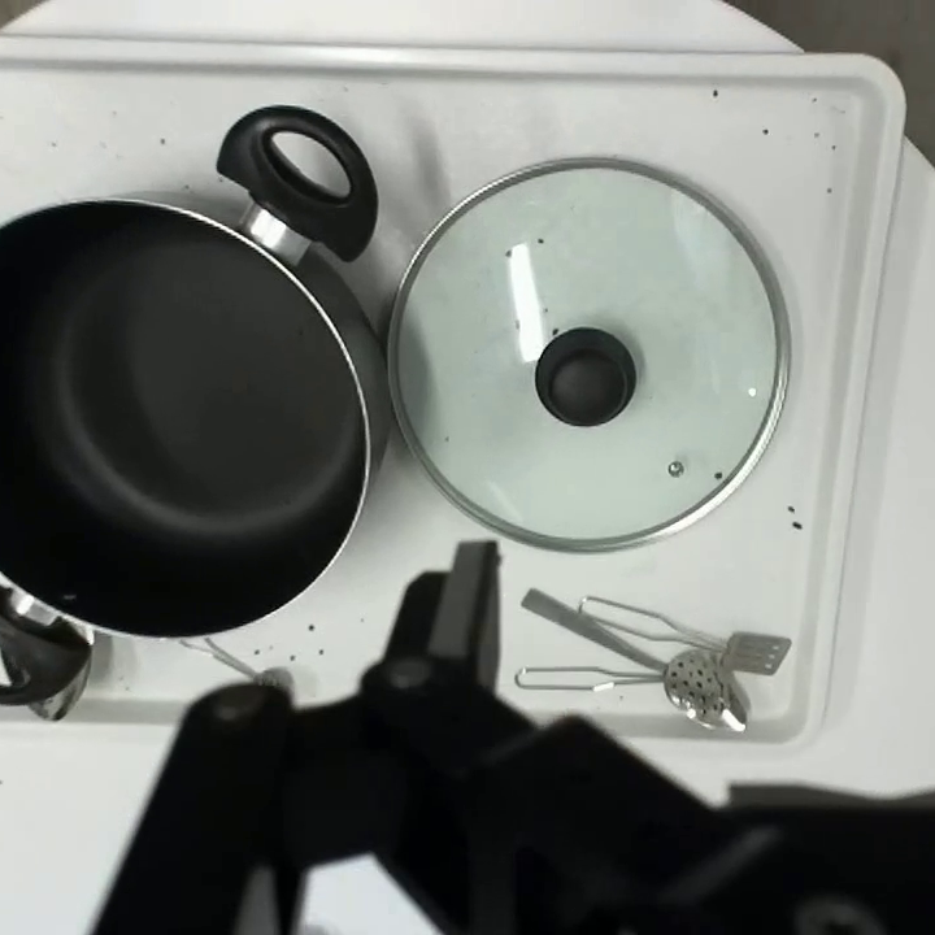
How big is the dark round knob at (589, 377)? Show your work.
Actual size ≈ 5.9 cm
Opposite edges: (535, 377), (635, 377)
Size in pixels = 635 - 535 = 100 px
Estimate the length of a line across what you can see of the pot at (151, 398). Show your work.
Actual size ≈ 24.9 cm
Opposite edges: (75, 202), (234, 626)
Size in pixels = √((234 - 75)² + (626 - 202)²) = 453 px
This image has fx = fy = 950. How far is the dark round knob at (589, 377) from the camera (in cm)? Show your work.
Depth = focal length × actual size / size in pixels = 950 × 5.9 / 100 = 56.0 cm
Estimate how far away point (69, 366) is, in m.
0.601
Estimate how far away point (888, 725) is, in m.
0.674
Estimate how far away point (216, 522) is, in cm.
63.6
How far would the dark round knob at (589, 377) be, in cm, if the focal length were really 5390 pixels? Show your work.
Depth = focal length × actual size / size in pixels = 5390 × 5.9 / 100 = 318.0 cm
